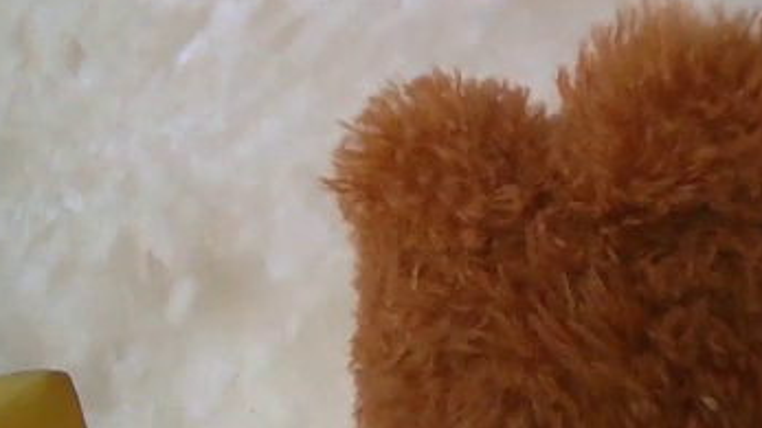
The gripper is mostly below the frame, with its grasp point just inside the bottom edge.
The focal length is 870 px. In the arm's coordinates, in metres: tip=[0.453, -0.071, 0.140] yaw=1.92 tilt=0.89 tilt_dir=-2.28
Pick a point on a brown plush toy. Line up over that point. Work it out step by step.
Brown plush toy: pixel (637, 341)
Going straight down, the gripper lands at: (655, 395)
Offset right in the picture ≈ -0.003 m
Offset up in the picture ≈ 0.007 m
Picture right, in the arm's axes = (cos(yaw), sin(yaw)) = (cos(1.92), sin(1.92)) = (-0.342, 0.940)
Picture up, in the arm's axes = (-sin(yaw), cos(yaw)) = (-0.940, -0.342)
Move = offset right · picture right + offset up · picture up = -0.003 · (-0.342, 0.940) + 0.007 · (-0.940, -0.342) = (-0.006, -0.005) m
Target = tip + move = (0.453, -0.071) + (-0.006, -0.005) = (0.447, -0.076) m
Distance to move = √((-0.006)² + (-0.005)²) = 0.008 m
Already lined up (within 0.02 m)? 0.008 < 0.02, so yes
